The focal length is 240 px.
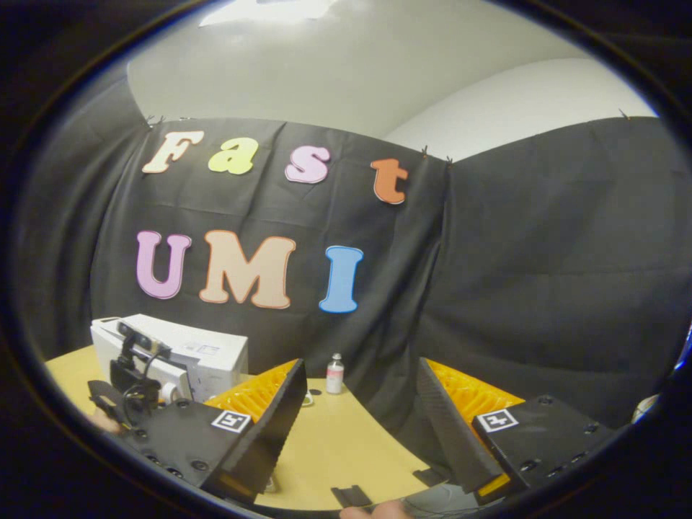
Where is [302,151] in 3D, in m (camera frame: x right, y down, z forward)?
(-0.230, -0.616, 1.046)

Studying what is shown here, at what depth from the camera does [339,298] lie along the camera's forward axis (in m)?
1.018

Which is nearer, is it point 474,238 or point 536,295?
point 536,295

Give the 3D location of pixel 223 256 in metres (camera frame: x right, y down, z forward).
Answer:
(-0.500, -0.014, 0.850)

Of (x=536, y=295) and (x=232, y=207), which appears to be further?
(x=232, y=207)

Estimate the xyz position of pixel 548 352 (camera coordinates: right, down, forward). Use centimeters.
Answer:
(70.3, 36.8, 51.0)

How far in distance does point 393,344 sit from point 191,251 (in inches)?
41.43

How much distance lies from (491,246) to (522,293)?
0.299 metres

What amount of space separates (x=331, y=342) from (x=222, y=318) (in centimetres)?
49.2

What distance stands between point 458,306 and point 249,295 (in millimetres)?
922

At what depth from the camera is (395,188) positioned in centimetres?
121.6

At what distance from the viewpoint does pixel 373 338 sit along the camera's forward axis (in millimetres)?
1037

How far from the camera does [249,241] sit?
909 mm

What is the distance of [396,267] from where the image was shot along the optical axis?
1.101 meters

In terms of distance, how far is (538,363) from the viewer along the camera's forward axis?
53.2 centimetres

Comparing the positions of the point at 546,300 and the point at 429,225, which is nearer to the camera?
the point at 546,300

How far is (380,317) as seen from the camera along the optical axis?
1.045 meters

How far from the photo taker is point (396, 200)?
119.6cm

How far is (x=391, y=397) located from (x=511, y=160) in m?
1.556

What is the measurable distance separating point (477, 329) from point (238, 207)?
46.68 inches

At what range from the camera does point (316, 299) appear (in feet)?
3.278
